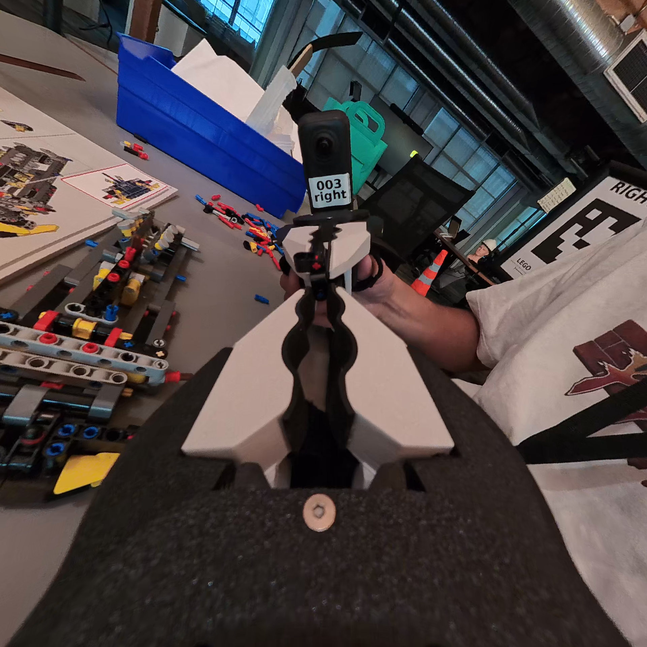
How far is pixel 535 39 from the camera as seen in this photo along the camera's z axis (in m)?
3.501

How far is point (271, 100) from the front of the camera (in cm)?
37.7

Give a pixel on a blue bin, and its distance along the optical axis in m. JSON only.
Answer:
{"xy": [196, 129], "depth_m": 0.400}

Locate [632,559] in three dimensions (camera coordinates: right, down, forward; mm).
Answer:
(180, 138, 158)

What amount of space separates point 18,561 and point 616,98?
14.934ft

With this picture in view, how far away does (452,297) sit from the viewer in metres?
4.589

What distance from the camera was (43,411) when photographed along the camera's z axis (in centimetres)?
11.0

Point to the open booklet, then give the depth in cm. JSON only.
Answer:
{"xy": [115, 189], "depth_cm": 28.1}

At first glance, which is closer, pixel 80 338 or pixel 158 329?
pixel 80 338

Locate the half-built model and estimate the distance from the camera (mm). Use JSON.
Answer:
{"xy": [87, 336], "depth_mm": 145}

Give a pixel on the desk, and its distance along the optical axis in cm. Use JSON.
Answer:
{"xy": [210, 308], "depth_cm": 24.3}

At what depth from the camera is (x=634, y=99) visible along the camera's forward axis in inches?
101.00

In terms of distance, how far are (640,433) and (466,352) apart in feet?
0.647

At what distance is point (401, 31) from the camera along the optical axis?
464.4cm

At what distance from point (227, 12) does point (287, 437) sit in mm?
7517

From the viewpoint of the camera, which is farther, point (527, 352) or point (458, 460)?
point (527, 352)

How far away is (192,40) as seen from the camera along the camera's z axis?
387.4 cm

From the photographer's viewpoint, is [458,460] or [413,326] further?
[413,326]

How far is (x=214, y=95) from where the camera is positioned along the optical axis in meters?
0.485

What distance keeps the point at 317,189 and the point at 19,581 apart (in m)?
0.298

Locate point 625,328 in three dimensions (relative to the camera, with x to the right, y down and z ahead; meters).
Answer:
(0.257, 0.004, 0.231)
